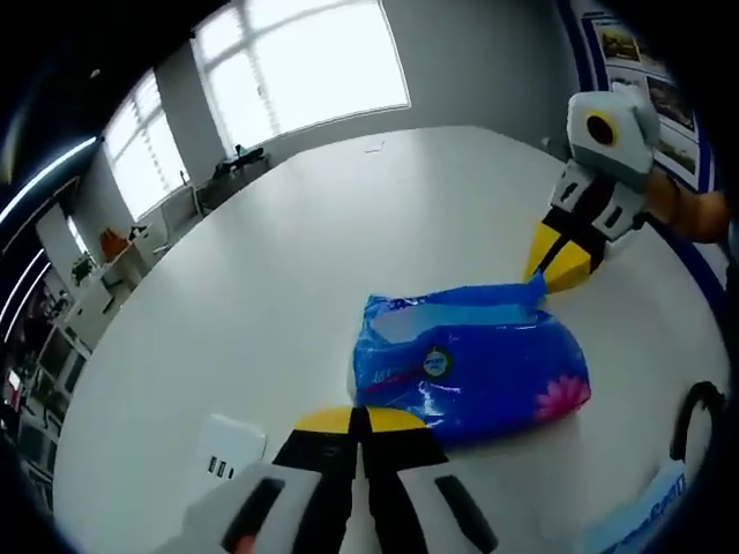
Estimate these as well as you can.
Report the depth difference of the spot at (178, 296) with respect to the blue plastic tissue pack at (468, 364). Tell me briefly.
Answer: Just about 223mm.
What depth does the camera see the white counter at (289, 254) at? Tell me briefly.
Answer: Roughly 318mm.
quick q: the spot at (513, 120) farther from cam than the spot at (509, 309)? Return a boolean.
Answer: True
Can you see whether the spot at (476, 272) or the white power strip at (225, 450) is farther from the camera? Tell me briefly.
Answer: The spot at (476, 272) sits farther back.
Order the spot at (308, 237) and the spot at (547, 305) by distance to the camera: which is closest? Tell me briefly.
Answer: The spot at (547, 305).
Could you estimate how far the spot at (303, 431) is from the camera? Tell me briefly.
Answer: That's 82mm.
